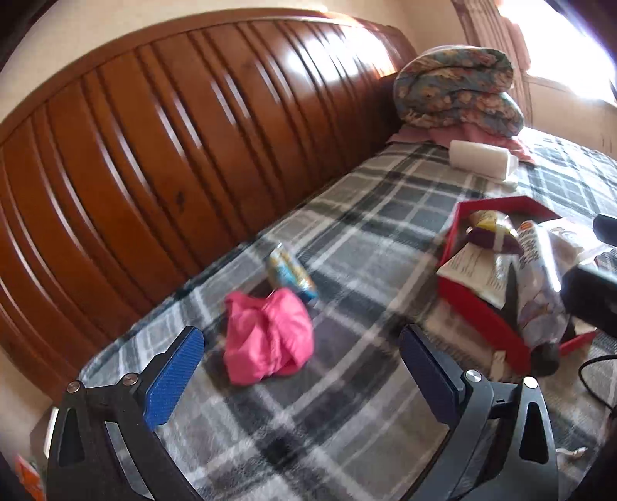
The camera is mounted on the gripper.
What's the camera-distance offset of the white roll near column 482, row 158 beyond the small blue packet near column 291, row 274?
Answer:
0.082 m.
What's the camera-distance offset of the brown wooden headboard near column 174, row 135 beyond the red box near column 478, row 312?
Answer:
0.139 m.
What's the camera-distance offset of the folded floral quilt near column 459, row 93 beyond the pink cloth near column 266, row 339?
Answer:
0.196 m.
